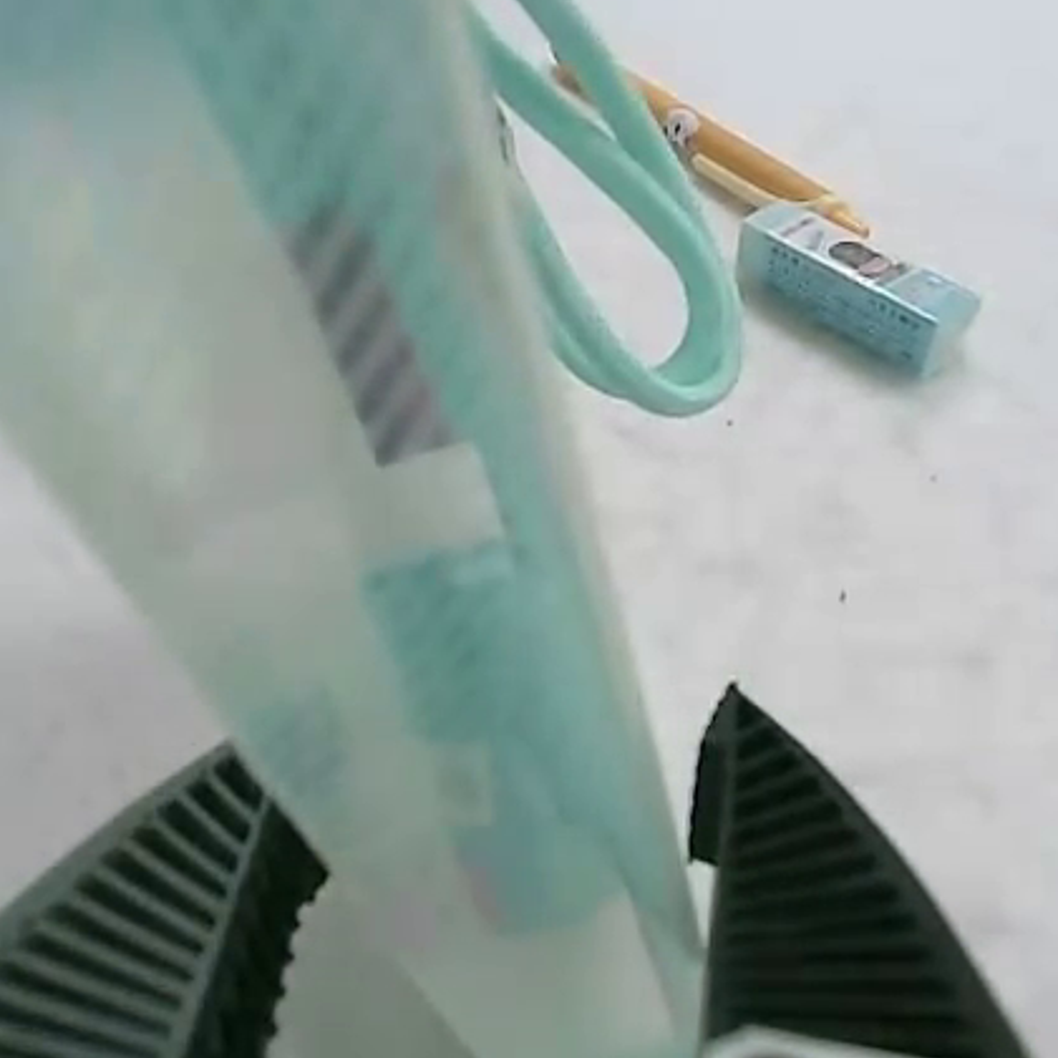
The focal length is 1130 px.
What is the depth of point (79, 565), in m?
0.264
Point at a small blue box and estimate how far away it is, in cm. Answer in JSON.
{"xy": [895, 308], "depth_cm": 23.3}
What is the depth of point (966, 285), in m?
0.248
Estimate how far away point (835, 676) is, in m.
0.198
